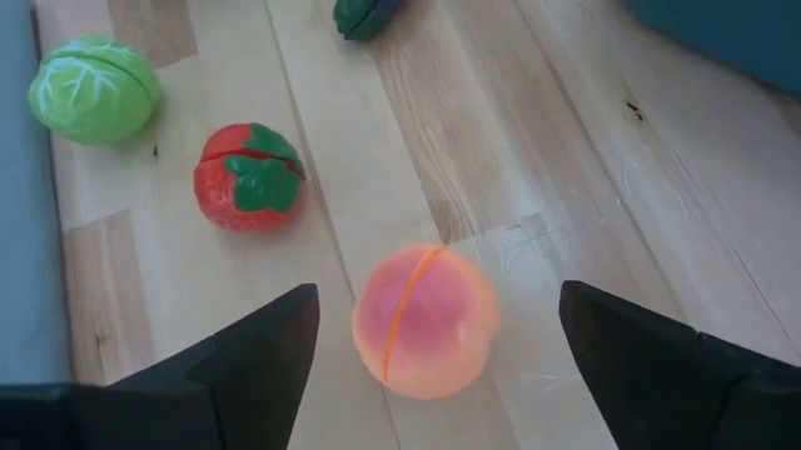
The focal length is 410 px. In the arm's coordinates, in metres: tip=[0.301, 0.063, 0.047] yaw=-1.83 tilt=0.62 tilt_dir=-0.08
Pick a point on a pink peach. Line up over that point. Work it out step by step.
Pink peach: pixel (426, 320)
Spot straight below the gripper: (443, 301)
Error right in the picture ≈ -0.006 m
Error up in the picture ≈ -0.006 m
Picture right, in the arm's axes = (cos(yaw), sin(yaw)) = (cos(-1.83), sin(-1.83)) = (-0.256, -0.967)
Picture up, in the arm's axes = (-sin(yaw), cos(yaw)) = (0.967, -0.256)
Move = error right * picture right + error up * picture up = -0.006 * (-0.256, -0.967) + (-0.006) * (0.967, -0.256) = (-0.004, 0.007) m
Goal = tip + move = (0.301, 0.063) + (-0.004, 0.007) = (0.297, 0.070) m
Length of the move = sqrt((-0.004)^2 + 0.007^2) = 0.008 m
Lined up already (within 0.02 m)? 0.008 < 0.02, so yes
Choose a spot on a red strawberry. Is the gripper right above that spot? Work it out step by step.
Red strawberry: pixel (248, 178)
Spot straight below the gripper: (443, 301)
Error right in the picture ≈ -0.073 m
Error up in the picture ≈ 0.047 m
Picture right, in the arm's axes = (cos(yaw), sin(yaw)) = (cos(-1.83), sin(-1.83)) = (-0.256, -0.967)
Picture up, in the arm's axes = (-sin(yaw), cos(yaw)) = (0.967, -0.256)
Move = error right * picture right + error up * picture up = -0.073 * (-0.256, -0.967) + 0.047 * (0.967, -0.256) = (0.064, 0.059) m
Goal = tip + move = (0.301, 0.063) + (0.064, 0.059) = (0.365, 0.122) m
Length of the move = sqrt(0.064^2 + 0.059^2) = 0.087 m
Lined up (within 0.02 m)? 0.087 >= 0.02, so no
